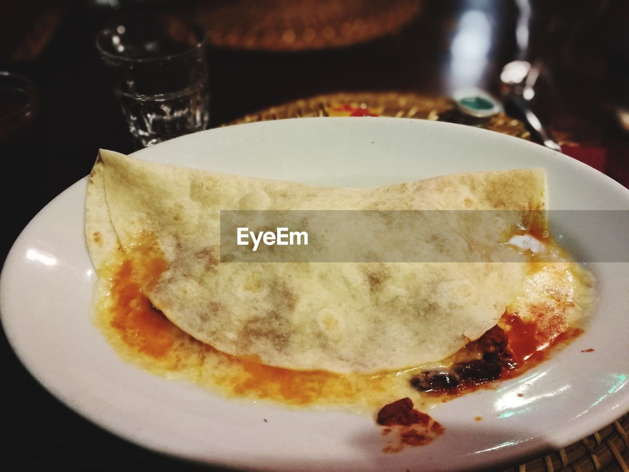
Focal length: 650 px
Ranking the folded tortilla and the metal spoon by distance from the camera, which comes out farther?
[1] the folded tortilla [2] the metal spoon

[2] the metal spoon

What's the distance to the clear glass tumbler at pixel <157, 76> from the camera position?
[1] 80.1 cm [2] 41.2 cm [3] 302.1 cm [4] 155.5 cm

[2] 41.2 cm

Tell me the distance between the folded tortilla at pixel <309, 291> and the woven placemat at pixel <382, 107>.
[1] 12.6 cm [2] 18.9 cm

[2] 18.9 cm

Is it the woven placemat at pixel <382, 107> or point <485, 371> that's closer to the camera?
[1] point <485, 371> [2] the woven placemat at pixel <382, 107>

[1] point <485, 371>

nearer the camera? point <51, 63> or point <117, 398>
[1] point <117, 398> [2] point <51, 63>

[1] point <117, 398>

